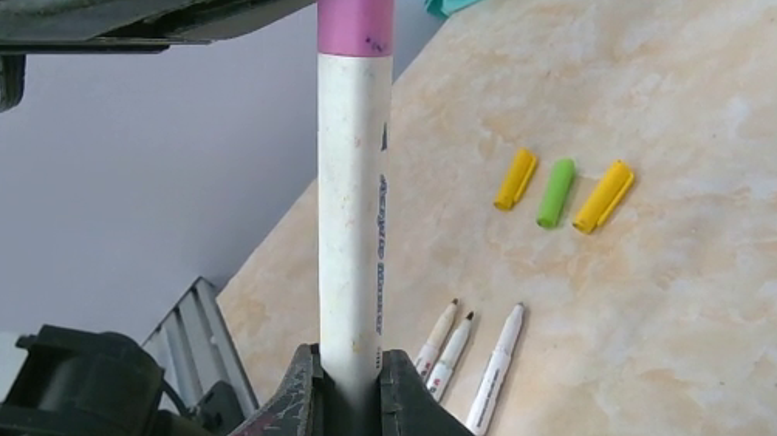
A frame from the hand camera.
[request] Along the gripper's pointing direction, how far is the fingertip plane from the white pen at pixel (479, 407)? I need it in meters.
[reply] Something like 0.063 meters.
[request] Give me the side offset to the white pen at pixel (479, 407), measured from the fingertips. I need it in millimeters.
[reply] Maybe 53 millimeters right.
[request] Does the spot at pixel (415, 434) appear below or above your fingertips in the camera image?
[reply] In the camera image, the spot at pixel (415, 434) is below the fingertips.
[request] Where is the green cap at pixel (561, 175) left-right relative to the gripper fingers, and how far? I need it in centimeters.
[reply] Something like 10.9 centimeters right.
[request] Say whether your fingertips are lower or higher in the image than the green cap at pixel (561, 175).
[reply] In the image, the fingertips appear lower than the green cap at pixel (561, 175).
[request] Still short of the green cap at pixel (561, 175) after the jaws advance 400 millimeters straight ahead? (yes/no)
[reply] No.
